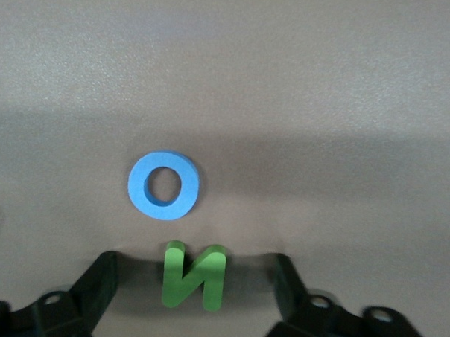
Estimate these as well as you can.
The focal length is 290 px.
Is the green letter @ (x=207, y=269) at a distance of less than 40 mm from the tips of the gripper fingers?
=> Yep
